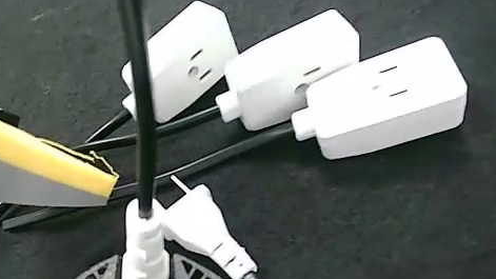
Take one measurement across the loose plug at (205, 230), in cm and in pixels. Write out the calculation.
True size ≈ 1.9 cm
Edge pixels: (181, 246), (223, 220)
Size in pixels = sqrt((223 - 181)^2 + (246 - 220)^2) = 49 px
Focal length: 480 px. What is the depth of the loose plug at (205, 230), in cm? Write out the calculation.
Depth = focal length * true size / size in pixels = 480 * 1.9 / 49 = 18.6 cm
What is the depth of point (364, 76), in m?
0.174
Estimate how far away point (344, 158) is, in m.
0.181
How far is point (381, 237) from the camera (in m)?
0.161
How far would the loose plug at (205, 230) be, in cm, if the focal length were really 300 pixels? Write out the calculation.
Depth = focal length * true size / size in pixels = 300 * 1.9 / 49 = 11.6 cm
